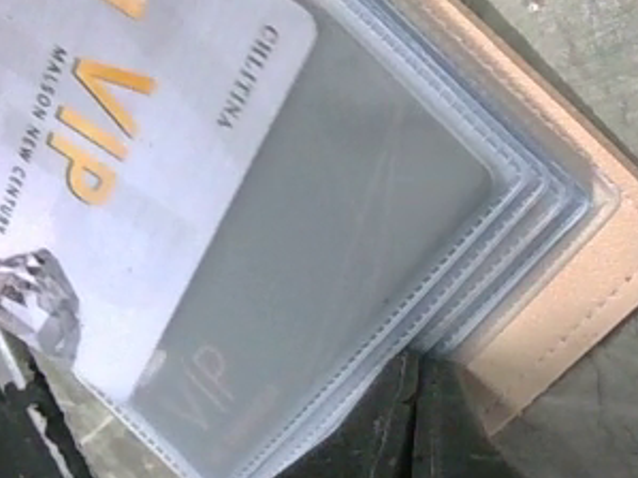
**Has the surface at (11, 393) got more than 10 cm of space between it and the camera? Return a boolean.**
True

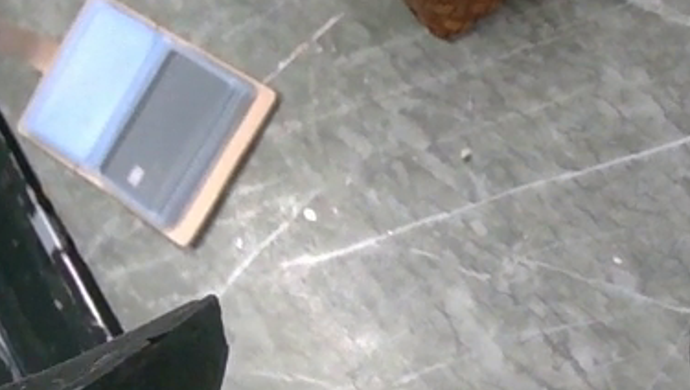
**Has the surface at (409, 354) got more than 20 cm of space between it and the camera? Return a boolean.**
True

